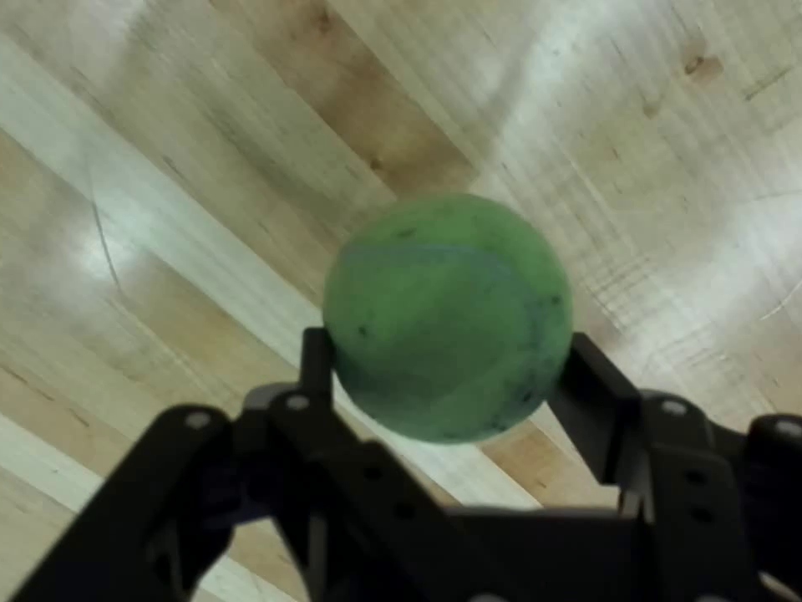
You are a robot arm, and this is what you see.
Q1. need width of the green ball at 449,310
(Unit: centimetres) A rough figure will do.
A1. Best guess: 6 centimetres.

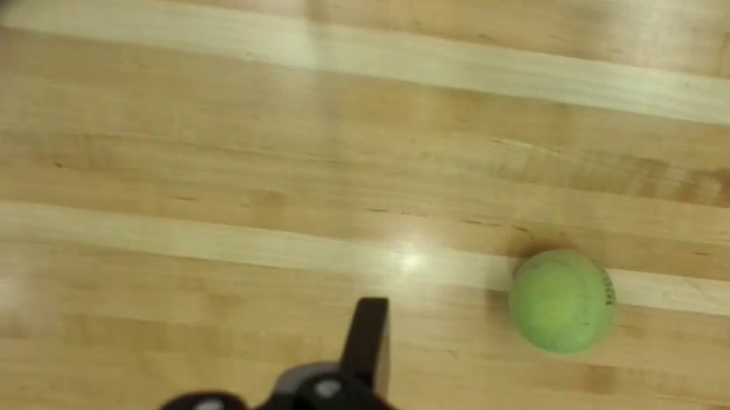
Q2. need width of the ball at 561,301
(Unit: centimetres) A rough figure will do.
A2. Best guess: 6 centimetres.

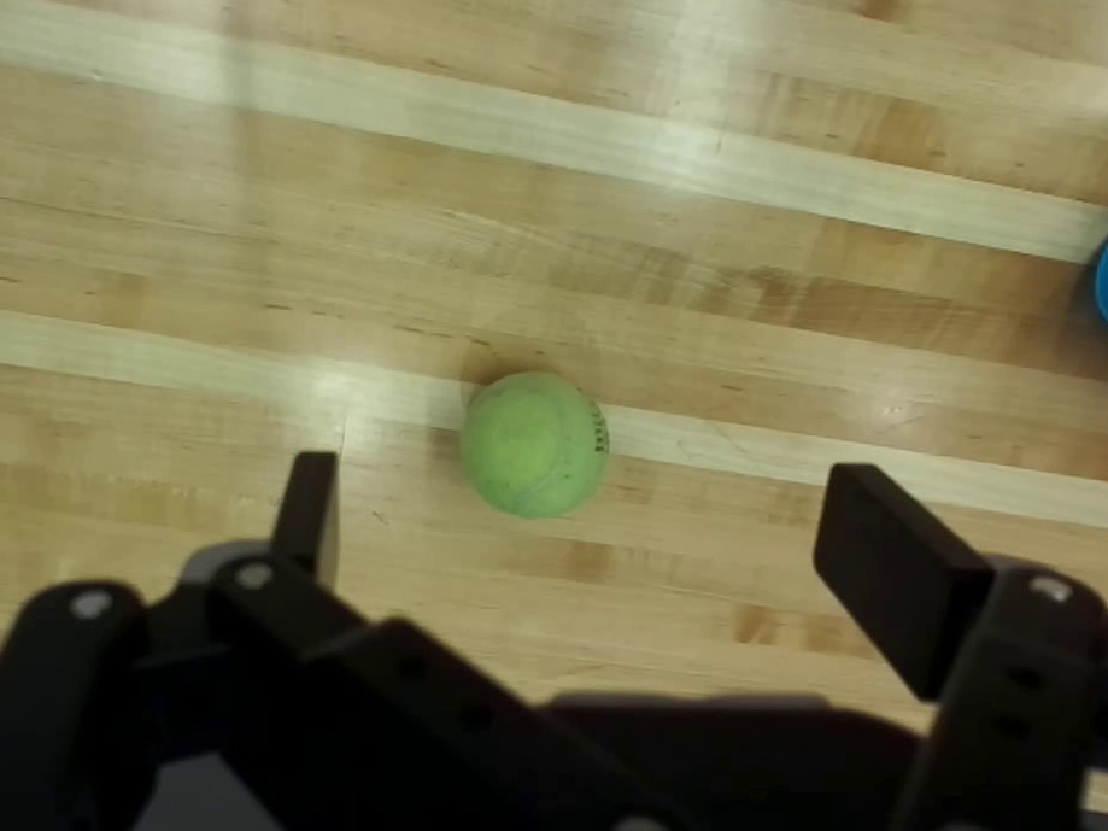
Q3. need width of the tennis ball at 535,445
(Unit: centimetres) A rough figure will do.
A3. Best guess: 6 centimetres.

